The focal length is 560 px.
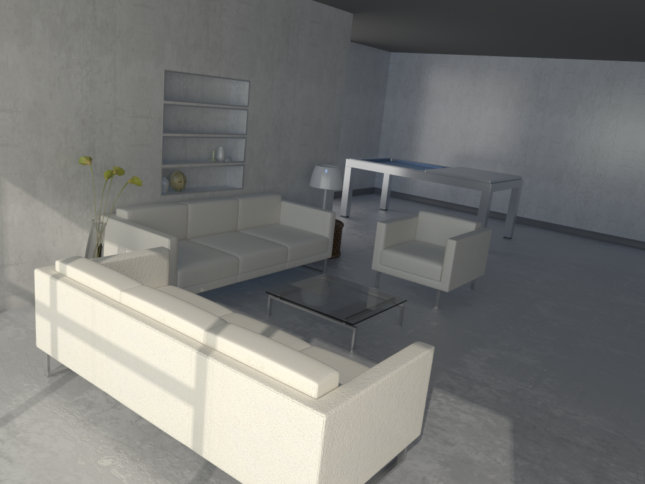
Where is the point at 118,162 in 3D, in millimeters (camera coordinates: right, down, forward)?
(-1523, -594, 4163)

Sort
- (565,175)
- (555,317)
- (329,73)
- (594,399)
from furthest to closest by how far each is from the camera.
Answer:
(565,175), (329,73), (555,317), (594,399)

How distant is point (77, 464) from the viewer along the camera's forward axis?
2334 mm

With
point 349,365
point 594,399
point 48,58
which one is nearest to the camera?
point 349,365

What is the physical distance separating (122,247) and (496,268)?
3924 millimetres

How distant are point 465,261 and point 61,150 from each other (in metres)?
3.21

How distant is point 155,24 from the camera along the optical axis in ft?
13.6

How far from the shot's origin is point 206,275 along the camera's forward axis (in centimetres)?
398

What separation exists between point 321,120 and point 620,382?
3.78 metres

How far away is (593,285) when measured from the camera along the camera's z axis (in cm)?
577

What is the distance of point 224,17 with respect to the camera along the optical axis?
15.2 feet

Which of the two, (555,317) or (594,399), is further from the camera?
(555,317)

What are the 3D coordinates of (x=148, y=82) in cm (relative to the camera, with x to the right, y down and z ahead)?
(-131, -120, 422)

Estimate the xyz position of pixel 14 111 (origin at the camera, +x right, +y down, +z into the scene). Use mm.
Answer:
(-1934, -820, 3504)

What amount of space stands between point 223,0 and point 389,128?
575 cm

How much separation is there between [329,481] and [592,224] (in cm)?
747

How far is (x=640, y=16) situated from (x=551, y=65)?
3738 mm

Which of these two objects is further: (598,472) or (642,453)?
(642,453)

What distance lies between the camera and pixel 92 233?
3.64 meters

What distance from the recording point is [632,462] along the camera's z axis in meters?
2.75

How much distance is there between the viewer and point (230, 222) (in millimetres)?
4908

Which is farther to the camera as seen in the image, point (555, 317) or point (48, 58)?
point (555, 317)

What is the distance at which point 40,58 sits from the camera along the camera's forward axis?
3.56m
